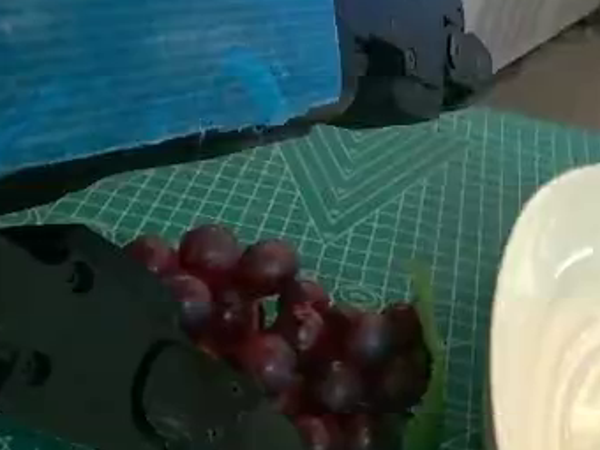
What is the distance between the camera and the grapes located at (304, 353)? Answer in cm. 19.8 cm
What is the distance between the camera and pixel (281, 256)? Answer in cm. 21.4 cm
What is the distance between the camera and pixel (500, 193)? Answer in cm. 34.9 cm
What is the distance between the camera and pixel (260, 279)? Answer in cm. 20.9 cm
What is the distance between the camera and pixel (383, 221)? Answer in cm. 32.0 cm
